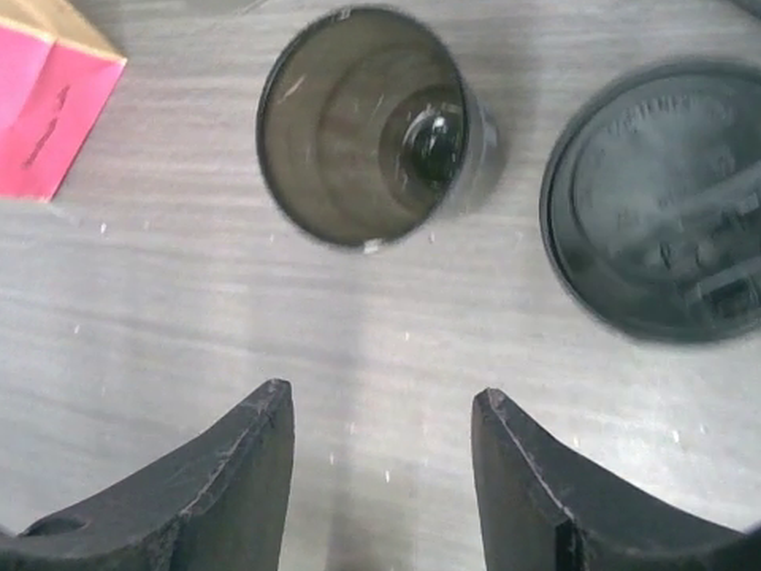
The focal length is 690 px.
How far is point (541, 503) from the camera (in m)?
0.082
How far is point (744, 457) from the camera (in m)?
0.299
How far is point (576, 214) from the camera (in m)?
0.217
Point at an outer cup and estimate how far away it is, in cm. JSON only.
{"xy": [376, 129], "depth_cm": 31.8}
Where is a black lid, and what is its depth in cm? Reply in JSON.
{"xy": [695, 184], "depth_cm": 20.3}
